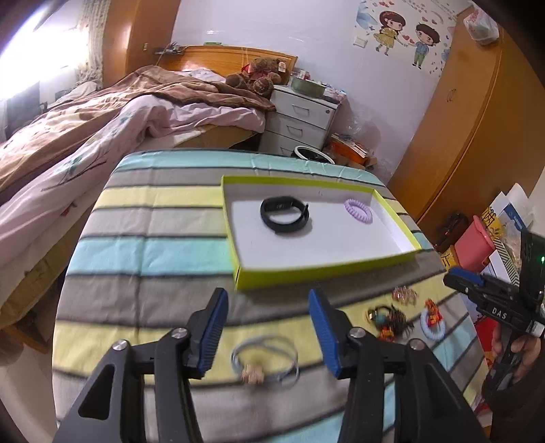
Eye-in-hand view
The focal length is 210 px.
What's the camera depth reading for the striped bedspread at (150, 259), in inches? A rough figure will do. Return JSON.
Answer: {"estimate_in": 7}
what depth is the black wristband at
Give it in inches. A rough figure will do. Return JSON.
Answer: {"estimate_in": 11}
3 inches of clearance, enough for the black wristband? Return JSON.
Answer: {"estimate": true}
